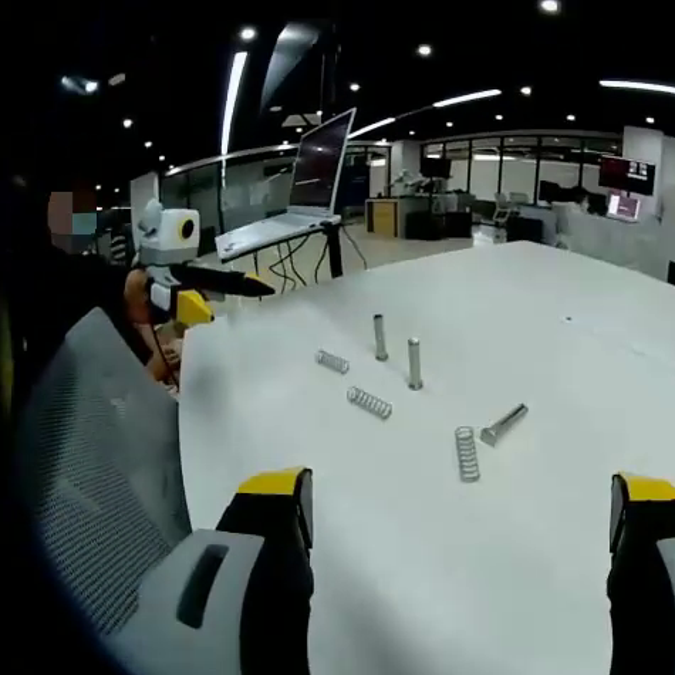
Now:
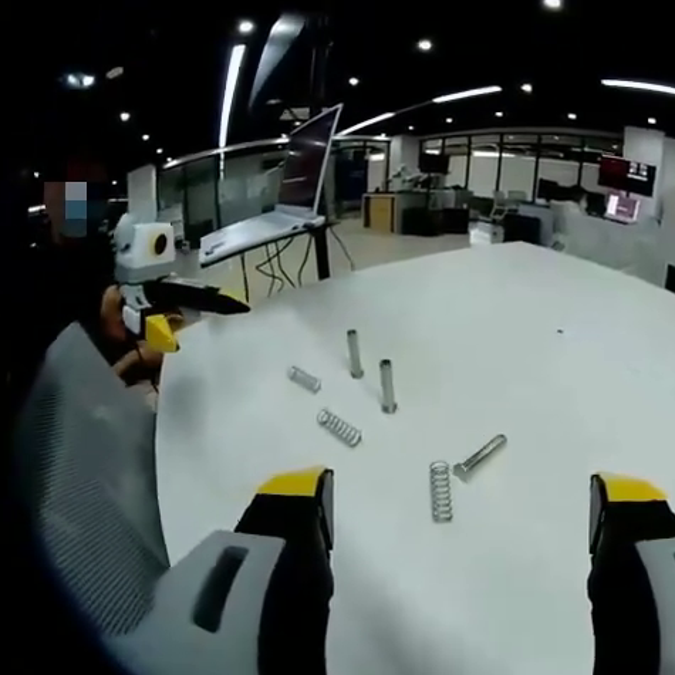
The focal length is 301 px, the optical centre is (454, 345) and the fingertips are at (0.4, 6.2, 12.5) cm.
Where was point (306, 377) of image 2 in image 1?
[334, 359]
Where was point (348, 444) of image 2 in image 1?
[380, 416]
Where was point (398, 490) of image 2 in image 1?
[427, 455]
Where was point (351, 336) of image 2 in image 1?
[377, 320]
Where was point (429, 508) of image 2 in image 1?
[456, 468]
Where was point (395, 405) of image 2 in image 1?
[421, 383]
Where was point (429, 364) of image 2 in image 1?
[450, 347]
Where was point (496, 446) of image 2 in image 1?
[518, 414]
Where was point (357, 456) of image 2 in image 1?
[386, 428]
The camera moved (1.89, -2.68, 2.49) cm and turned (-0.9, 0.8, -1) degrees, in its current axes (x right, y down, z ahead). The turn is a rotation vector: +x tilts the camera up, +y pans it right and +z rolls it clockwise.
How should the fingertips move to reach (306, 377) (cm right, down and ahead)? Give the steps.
In image 1: (334, 359)
Lens distortion: significant, but it mostly cancels in the depth
With the camera's turn undone = (334, 359) rotated by (0.9, -0.8, 1) degrees = (329, 352)
Shift in y = 352 - 377 = -25 px
Pixels from centre = 352 - 345 = 7 px
Depth = (focal length * move down - pixels from centre * move ahead) / shift = (301 * (-2.68) - 7 * 2.49) / (-25) = (-806.68 - 17.43) / (-25) = -824.11 / (-25) = 33.0 cm
Right of the camera ≈ -17.9 cm
Down from the camera ≈ 3.8 cm
Offset = (right, down, depth) - fingertips = (-17.9, 3.8, 33.0) - (0.4, 6.2, 12.5) = (-18.3, -2.4, 20.5) cm
Between the fingers? no
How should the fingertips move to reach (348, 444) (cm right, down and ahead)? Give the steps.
In image 1: (380, 416)
Lens distortion: too large to triangulate
Estimated depth ≈ 25.8 cm
Right of the camera ≈ -9.9 cm
Down from the camera ≈ 9.1 cm
Offset = (right, down, depth) - fingertips = (-9.9, 9.1, 25.8) - (0.4, 6.2, 12.5) = (-10.3, 2.9, 13.3) cm
Between the fingers? no
